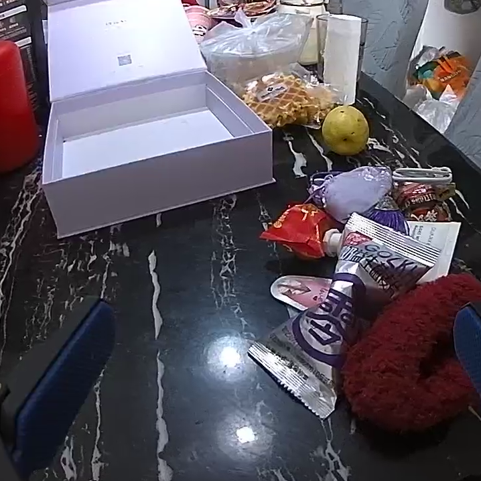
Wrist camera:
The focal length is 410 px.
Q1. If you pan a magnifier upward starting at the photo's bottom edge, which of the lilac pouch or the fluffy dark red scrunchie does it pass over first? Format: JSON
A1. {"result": "the fluffy dark red scrunchie"}

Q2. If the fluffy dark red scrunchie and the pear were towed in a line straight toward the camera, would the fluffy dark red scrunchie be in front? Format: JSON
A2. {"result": "yes"}

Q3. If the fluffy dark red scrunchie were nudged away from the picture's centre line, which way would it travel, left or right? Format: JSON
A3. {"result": "right"}

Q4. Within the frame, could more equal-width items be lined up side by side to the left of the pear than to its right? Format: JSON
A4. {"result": "yes"}

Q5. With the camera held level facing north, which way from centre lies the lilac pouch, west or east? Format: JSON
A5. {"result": "east"}

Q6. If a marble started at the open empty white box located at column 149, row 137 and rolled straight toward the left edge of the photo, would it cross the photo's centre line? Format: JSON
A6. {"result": "no"}

